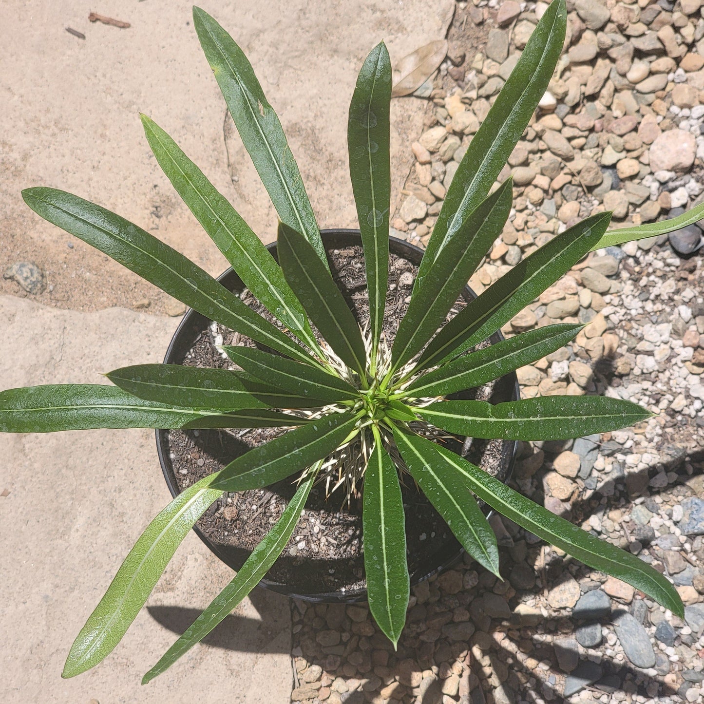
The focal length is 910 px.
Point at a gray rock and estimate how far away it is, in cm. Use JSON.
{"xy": [634, 640], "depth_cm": 72.4}
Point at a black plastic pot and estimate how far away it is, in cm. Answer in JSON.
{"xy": [190, 339], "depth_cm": 68.5}
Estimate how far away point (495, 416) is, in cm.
54.9
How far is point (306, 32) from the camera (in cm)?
82.8
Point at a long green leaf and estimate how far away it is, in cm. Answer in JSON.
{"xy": [372, 177], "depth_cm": 56.8}
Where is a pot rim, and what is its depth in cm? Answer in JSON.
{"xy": [276, 585], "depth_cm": 64.5}
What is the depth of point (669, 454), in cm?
74.8
